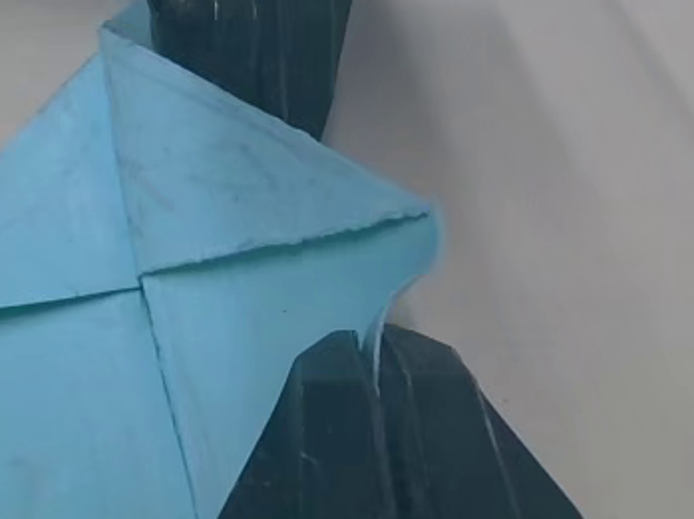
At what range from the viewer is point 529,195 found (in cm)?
15.0

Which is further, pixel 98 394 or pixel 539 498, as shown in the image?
pixel 98 394

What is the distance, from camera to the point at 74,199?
4.52 inches

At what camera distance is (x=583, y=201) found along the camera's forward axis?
154mm

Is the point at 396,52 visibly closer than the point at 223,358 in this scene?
No

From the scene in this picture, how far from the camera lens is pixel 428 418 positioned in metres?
0.072

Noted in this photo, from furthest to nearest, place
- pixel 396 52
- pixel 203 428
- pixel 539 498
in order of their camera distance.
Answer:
1. pixel 396 52
2. pixel 203 428
3. pixel 539 498

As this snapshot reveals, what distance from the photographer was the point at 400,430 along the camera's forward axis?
7.2cm

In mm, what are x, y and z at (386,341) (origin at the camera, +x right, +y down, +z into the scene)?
(4, 9, 87)

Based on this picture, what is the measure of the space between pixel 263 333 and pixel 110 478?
0.089 ft

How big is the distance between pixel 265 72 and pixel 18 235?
1.80 inches

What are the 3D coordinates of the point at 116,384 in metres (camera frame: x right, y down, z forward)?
(-0.031, 0.017, 0.104)

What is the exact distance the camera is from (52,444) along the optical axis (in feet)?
0.321

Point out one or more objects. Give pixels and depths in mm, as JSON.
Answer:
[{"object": "paper", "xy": [6, 432], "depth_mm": 98}]

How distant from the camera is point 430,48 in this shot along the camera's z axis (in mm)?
167

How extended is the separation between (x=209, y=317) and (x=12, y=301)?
0.090ft

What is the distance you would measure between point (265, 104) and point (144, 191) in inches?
1.01

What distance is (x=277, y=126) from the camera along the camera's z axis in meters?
0.119
